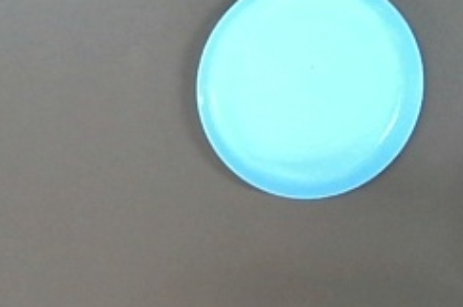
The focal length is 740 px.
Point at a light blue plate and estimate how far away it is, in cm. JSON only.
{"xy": [312, 63], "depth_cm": 61.6}
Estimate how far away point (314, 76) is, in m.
0.618
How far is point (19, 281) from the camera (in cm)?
67.4
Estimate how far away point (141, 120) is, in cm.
63.9
